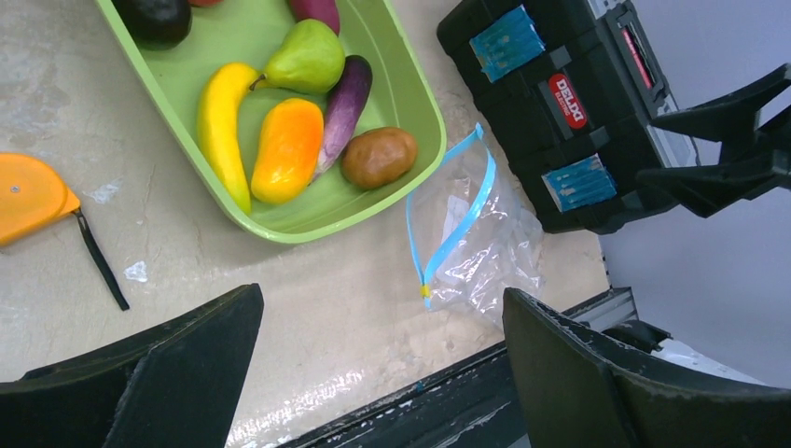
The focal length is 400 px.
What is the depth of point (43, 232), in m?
0.298
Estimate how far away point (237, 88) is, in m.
0.375
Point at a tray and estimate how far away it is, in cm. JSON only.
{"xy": [240, 28], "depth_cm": 42.2}
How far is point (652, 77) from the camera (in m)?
0.582
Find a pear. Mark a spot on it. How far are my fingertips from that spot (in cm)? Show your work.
Where the fingertips would meet: at (380, 292), depth ≈ 14.8 cm
Pear: at (303, 69), depth ≈ 39.7 cm
Ahead = object depth - fingertip depth = 39.7 - 14.8 = 24.9 cm
Right of the fingertips ≈ -8.9 cm
Down from the fingertips ≈ -17.9 cm
Distance = sqrt(ahead^2 + right^2 + down^2) = sqrt(24.9^2 + (-8.9)^2 + (-17.9)^2) = 31.9 cm
